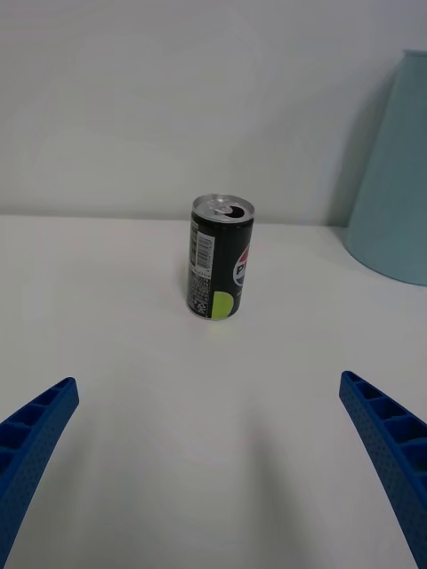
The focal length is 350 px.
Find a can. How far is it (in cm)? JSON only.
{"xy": [220, 236], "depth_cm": 27.4}
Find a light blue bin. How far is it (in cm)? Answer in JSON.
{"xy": [389, 220], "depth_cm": 39.9}
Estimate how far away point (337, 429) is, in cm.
23.5
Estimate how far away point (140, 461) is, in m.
0.20
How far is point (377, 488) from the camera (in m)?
0.20
